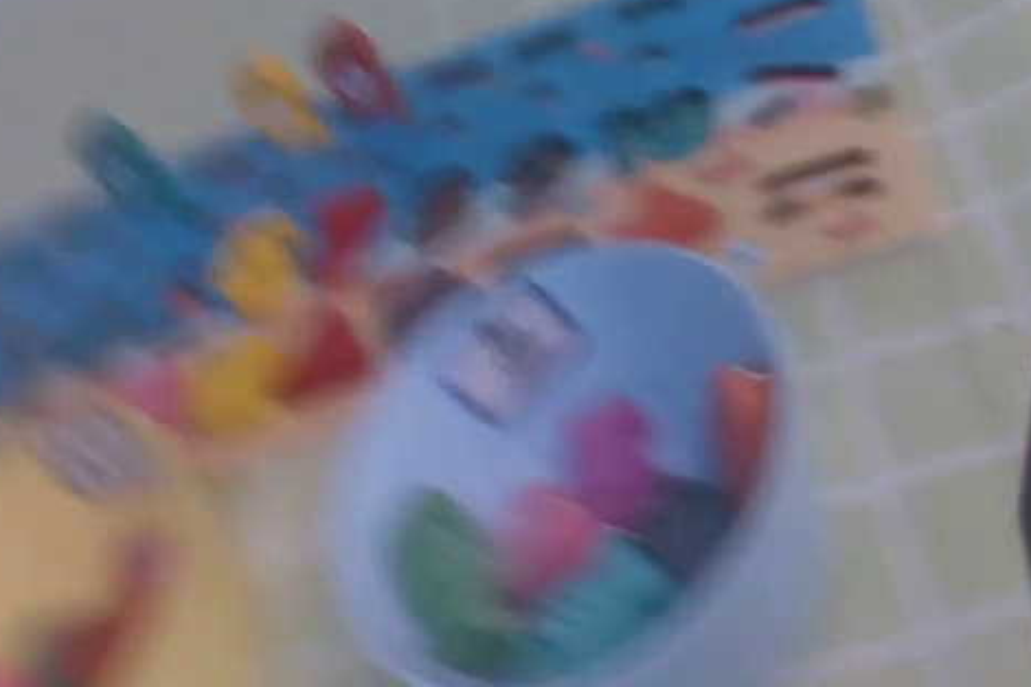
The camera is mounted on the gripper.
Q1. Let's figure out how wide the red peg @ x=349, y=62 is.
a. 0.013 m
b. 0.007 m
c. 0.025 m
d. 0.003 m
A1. c

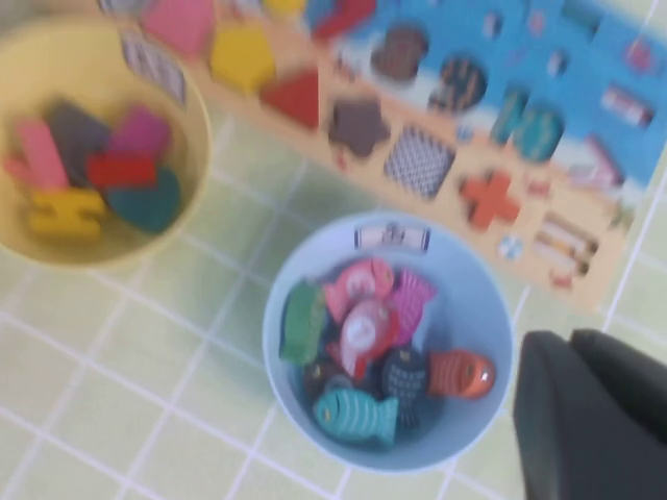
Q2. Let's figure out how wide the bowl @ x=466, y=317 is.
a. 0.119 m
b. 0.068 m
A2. a

